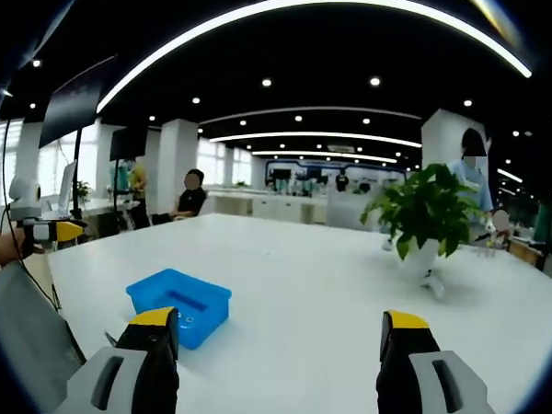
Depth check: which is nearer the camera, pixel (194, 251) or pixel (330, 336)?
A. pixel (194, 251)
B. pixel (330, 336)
B.

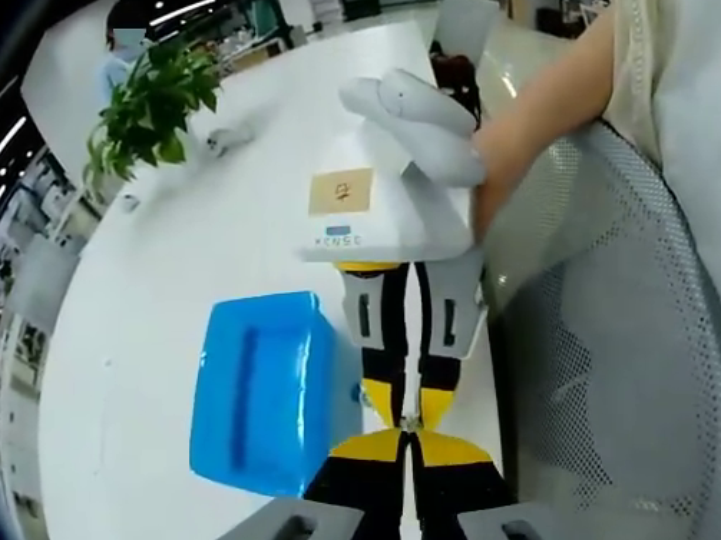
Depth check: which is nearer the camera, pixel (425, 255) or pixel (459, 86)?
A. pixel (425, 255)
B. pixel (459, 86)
A.

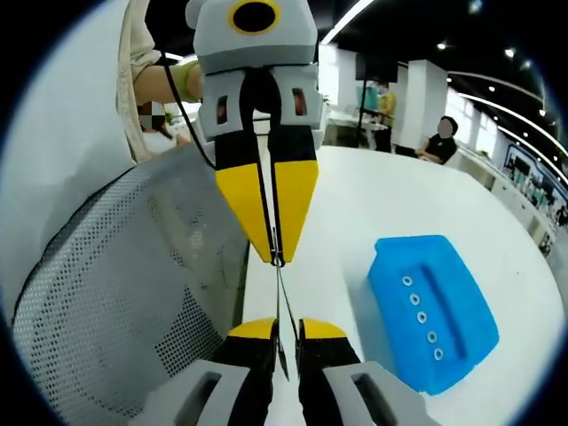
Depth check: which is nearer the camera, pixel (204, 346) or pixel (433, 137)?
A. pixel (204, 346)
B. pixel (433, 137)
A.

